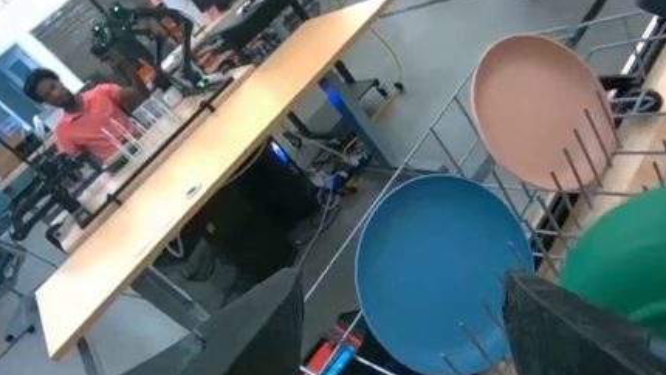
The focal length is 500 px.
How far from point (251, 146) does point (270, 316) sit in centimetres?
172.9

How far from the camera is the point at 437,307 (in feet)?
1.574

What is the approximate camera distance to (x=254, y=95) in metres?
2.186

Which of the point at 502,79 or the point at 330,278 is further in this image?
the point at 330,278

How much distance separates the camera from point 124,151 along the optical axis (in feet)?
8.279

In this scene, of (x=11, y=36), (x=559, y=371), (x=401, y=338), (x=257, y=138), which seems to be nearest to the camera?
(x=559, y=371)

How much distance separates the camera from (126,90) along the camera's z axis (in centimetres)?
282.8

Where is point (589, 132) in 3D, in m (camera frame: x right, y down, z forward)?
(0.302, -0.065, 0.575)

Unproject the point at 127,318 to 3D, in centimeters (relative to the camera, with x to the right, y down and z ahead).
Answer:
(-129.3, 83.0, 320.8)

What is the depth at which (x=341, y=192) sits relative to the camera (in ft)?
8.951

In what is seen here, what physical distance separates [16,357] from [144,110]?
232.3 cm

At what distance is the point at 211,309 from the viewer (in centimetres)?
235.1

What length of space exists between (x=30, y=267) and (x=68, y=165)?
2.051 meters

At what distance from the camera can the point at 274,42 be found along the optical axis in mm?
2989

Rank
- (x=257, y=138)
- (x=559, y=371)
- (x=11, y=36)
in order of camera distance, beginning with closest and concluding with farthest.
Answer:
(x=559, y=371) → (x=257, y=138) → (x=11, y=36)

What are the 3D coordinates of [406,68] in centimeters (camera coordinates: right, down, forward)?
(49.7, -79.2, 336.6)

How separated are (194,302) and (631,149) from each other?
6.752ft

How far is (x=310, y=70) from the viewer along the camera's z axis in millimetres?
1966

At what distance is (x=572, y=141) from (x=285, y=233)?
7.126ft

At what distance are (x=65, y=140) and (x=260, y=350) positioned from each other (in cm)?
289.5

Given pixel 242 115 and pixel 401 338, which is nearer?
pixel 401 338

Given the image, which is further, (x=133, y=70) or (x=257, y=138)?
(x=133, y=70)

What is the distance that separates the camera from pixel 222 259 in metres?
2.234
